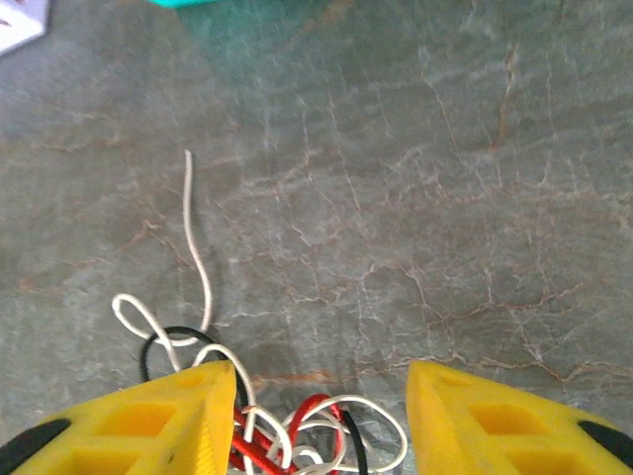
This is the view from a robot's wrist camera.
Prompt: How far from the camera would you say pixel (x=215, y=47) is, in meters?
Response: 0.212 m.

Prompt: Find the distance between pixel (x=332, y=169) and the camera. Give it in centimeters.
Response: 16.9 cm.

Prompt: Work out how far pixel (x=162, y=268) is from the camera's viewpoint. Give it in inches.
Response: 8.1 in.

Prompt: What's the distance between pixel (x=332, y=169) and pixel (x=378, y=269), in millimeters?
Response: 48 mm.

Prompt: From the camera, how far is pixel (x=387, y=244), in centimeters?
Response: 15.4 cm.

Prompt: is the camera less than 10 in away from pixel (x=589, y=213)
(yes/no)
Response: Yes.

